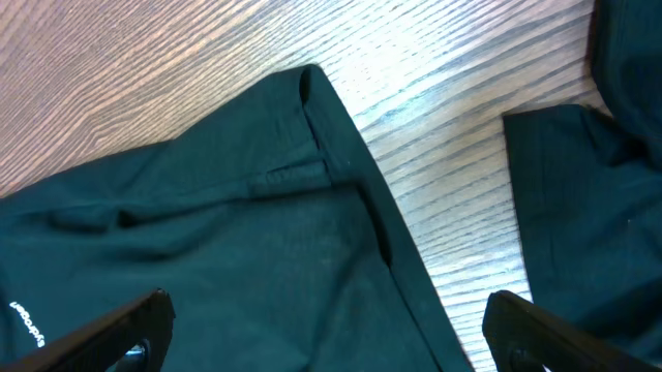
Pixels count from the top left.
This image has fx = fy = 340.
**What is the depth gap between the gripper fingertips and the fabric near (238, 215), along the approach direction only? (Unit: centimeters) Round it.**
About 16 centimeters along the axis.

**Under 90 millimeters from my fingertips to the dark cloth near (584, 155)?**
no

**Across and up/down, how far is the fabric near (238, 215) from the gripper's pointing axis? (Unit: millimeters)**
You'd move 71 millimeters left and 59 millimeters down.

